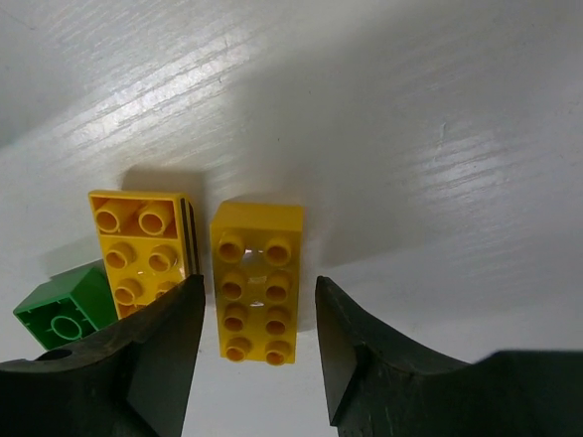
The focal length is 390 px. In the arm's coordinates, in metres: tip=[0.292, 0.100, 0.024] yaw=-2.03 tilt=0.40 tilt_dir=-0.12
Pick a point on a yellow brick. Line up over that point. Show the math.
Yellow brick: at (256, 281)
Where the gripper would land: (258, 285)
Error right in the picture: about 0.000 m
Error up in the picture: about 0.008 m
Picture right, in the arm's axes = (cos(yaw), sin(yaw)) = (cos(-2.03), sin(-2.03)) = (-0.443, -0.896)
Picture up, in the arm's axes = (-sin(yaw), cos(yaw)) = (0.896, -0.443)
Move = error right * picture right + error up * picture up = 0.000 * (-0.443, -0.896) + 0.008 * (0.896, -0.443) = (0.007, -0.004) m
Target = tip + move = (0.292, 0.100) + (0.007, -0.004) = (0.299, 0.096) m
Distance to move = sqrt(0.007^2 + (-0.004)^2) = 0.008 m
Lined up already (within 0.02 m)? 0.008 < 0.02, so yes
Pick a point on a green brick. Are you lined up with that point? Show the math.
Green brick: at (65, 309)
Where the gripper would land: (258, 285)
Error right in the picture: about -0.081 m
Error up in the picture: about -0.016 m
Picture right, in the arm's axes = (cos(yaw), sin(yaw)) = (cos(-2.03), sin(-2.03)) = (-0.443, -0.896)
Picture up, in the arm's axes = (-sin(yaw), cos(yaw)) = (0.896, -0.443)
Move = error right * picture right + error up * picture up = -0.081 * (-0.443, -0.896) + (-0.016) * (0.896, -0.443) = (0.022, 0.080) m
Target = tip + move = (0.292, 0.100) + (0.022, 0.080) = (0.314, 0.180) m
Distance to move = sqrt(0.022^2 + 0.080^2) = 0.083 m
Lined up (within 0.02 m)? 0.083 >= 0.02, so no
